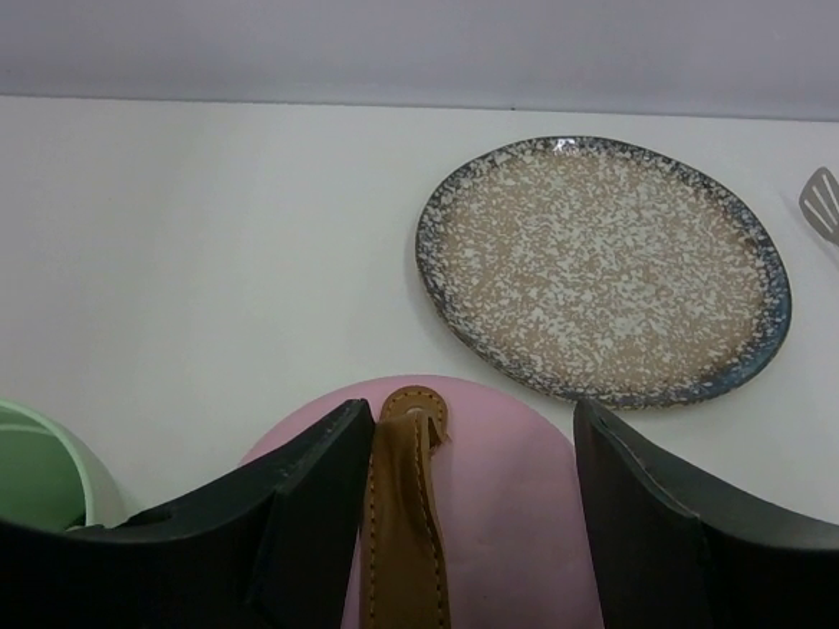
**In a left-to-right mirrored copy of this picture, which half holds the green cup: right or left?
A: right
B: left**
A

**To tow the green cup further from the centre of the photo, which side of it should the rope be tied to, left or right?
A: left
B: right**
A

